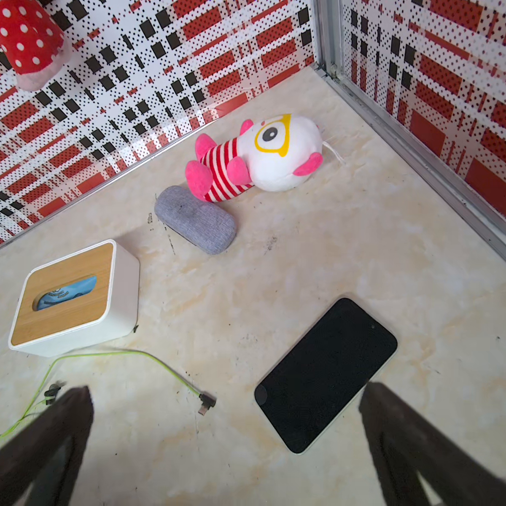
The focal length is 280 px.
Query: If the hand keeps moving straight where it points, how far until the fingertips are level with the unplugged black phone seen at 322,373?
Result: ~5.7 inches
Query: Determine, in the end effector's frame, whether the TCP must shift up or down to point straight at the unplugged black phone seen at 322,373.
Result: down
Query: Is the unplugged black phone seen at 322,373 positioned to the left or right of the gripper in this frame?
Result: right
